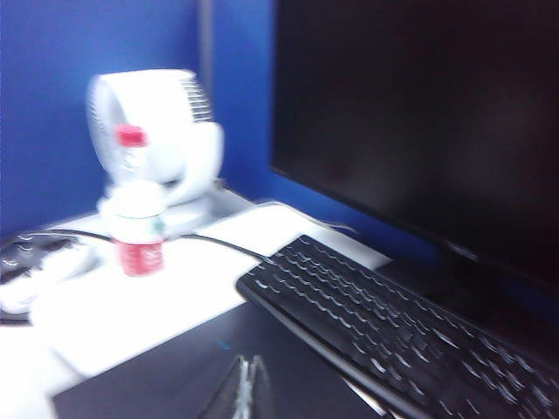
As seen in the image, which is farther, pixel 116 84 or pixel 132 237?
pixel 116 84

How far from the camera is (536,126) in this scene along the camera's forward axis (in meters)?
0.339

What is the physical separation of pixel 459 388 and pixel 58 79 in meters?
0.743

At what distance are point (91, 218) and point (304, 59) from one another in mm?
538

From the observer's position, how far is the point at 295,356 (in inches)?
16.80

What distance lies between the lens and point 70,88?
0.696 meters

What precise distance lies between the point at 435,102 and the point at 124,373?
0.411 metres

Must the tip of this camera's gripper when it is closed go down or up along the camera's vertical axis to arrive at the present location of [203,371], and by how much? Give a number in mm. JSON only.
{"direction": "down", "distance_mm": 129}

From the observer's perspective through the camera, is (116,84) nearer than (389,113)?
No

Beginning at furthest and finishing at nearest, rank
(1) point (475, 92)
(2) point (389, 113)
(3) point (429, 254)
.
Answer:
1. (3) point (429, 254)
2. (2) point (389, 113)
3. (1) point (475, 92)

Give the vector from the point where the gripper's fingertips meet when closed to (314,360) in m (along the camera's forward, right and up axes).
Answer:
(0.327, 0.041, -0.125)

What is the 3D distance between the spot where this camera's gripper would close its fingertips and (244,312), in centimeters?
39.9

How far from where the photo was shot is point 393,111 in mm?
430

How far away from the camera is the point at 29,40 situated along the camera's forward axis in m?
0.627

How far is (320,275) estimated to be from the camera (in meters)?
0.552

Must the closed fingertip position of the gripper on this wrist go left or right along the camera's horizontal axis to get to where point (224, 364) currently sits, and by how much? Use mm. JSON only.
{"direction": "left", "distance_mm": 54}

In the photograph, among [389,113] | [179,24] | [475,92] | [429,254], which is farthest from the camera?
[179,24]

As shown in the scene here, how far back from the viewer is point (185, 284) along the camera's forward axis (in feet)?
1.846

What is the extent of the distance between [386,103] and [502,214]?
0.163m

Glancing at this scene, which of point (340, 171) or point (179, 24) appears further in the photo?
point (179, 24)

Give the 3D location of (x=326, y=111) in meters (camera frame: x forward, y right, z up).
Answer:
(0.497, 0.052, 0.121)

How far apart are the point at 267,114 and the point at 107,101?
0.286 m

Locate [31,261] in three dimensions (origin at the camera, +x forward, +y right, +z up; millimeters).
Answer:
(584, -370, -78)

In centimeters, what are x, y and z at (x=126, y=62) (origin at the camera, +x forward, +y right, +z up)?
(75.1, -29.8, 27.5)

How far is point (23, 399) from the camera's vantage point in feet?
1.331

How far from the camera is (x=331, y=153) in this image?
0.514m

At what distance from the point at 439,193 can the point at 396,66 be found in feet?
0.459
